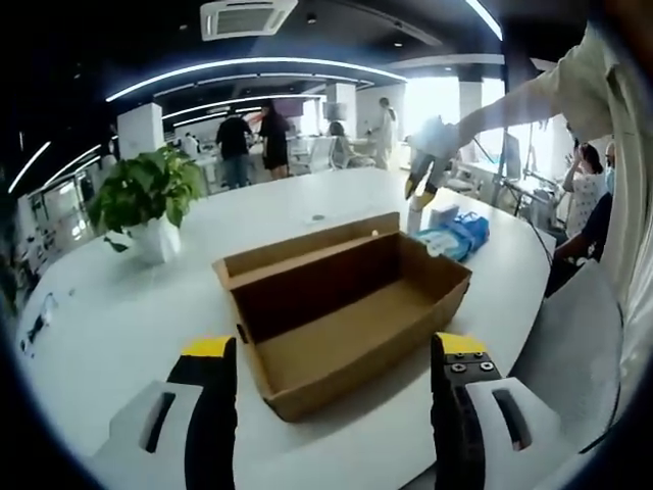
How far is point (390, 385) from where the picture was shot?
0.21 metres

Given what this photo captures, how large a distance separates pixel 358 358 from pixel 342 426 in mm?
102

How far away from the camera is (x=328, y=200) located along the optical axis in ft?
2.54

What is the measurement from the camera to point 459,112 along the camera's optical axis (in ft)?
11.77

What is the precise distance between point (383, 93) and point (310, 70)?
2.09 m

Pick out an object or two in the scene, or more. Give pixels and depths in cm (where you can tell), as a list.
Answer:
- potted green plant (148, 199)
- brown cardboard shoe box (348, 306): 33.4 cm

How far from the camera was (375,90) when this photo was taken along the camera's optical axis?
4.95 m

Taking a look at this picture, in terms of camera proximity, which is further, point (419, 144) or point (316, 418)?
point (419, 144)

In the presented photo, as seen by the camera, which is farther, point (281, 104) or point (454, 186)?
point (281, 104)

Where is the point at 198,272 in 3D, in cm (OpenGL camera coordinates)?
(-30.6, -6.5, -41.3)

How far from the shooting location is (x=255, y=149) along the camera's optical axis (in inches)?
111.60

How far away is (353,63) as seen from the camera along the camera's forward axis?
11.813 ft

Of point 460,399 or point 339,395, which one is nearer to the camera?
point 460,399

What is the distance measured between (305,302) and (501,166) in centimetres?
118.0

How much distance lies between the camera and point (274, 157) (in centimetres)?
260.8

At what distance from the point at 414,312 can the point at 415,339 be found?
0.09 metres

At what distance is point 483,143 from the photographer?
3362mm

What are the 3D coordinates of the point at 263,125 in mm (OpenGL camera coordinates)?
(-897, 1499, -2343)
